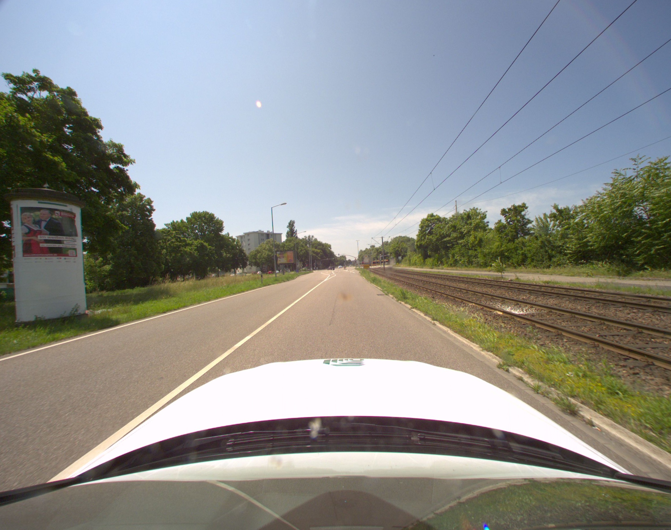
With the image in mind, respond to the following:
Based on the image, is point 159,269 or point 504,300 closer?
point 504,300

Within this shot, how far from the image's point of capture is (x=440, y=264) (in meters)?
50.3

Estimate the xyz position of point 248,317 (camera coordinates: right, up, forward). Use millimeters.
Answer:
(-2902, -1685, 7943)

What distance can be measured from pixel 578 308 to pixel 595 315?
36.7 inches

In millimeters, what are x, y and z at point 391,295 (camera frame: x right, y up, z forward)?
(2499, -1574, 12368)

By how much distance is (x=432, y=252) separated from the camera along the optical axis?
52.8 meters

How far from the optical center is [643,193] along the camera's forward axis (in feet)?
47.8

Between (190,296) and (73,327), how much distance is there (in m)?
8.47

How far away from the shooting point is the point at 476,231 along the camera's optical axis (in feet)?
109

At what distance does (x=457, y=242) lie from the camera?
4119 cm

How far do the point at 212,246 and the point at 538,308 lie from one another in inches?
3059

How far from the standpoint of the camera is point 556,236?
21.0m

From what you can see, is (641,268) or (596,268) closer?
(641,268)

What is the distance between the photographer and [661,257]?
1388 centimetres

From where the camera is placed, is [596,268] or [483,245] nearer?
[596,268]

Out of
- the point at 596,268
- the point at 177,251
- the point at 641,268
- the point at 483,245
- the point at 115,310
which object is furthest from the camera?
the point at 177,251

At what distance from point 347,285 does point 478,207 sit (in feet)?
103

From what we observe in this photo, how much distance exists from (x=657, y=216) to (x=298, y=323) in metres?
19.7

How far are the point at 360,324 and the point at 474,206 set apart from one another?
136ft

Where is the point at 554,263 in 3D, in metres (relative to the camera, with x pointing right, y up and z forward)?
(18.36, -0.02, 21.50)

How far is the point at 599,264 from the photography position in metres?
17.5

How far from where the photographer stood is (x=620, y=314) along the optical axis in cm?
625

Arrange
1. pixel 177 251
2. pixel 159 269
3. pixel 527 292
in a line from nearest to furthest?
pixel 527 292, pixel 159 269, pixel 177 251
